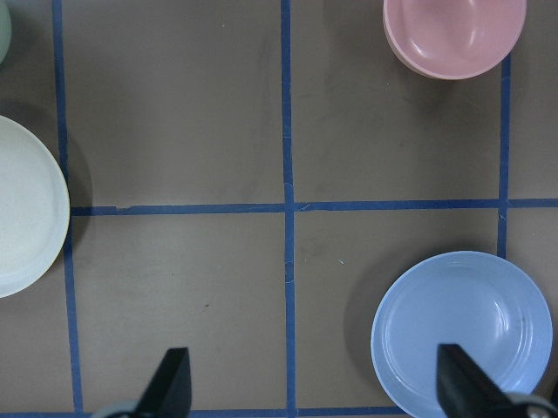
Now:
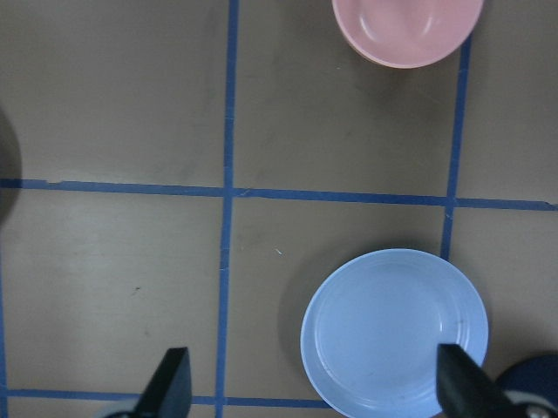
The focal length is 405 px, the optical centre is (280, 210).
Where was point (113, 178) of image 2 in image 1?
[180, 200]
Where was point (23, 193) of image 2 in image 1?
[93, 220]
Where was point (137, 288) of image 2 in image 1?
[206, 305]
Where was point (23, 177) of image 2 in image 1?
[94, 204]
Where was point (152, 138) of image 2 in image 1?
[215, 161]
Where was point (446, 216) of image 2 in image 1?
[501, 217]
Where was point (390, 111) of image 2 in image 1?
[439, 120]
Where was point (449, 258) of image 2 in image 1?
[507, 258]
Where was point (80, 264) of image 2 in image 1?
[151, 285]
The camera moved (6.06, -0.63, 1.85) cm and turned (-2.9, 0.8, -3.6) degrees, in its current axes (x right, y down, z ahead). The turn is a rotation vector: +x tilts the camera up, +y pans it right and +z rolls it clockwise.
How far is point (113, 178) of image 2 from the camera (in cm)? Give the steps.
Same point in image 1: (180, 200)
Lens distortion: small
Corrected for the turn = (180, 200) rotated by (2.9, -0.8, 3.6) degrees = (175, 173)
Parallax in x = 175 - 113 = 62 px
Pixels from centre = 175 - 280 = -105 px
Depth = (focal length · move right - pixels from centre · move ahead) / parallax = (405 · 6.06 - (-105) · 1.85) / 62 = (2454.3 - (-194.25)) / 62 = 2648.55 / 62 = 42.7 cm
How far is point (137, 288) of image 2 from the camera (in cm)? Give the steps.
Same point in image 1: (206, 305)
Lens distortion: small
Corrected for the turn = (206, 305) rotated by (2.9, -0.8, 3.6) degrees = (196, 279)
Parallax in x = 196 - 137 = 59 px
Pixels from centre = 196 - 280 = -84 px
Depth = (focal length · move right - pixels from centre · move ahead) / parallax = (405 · 6.06 - (-84) · 1.85) / 59 = (2454.3 - (-155.4)) / 59 = 2609.7 / 59 = 44.2 cm
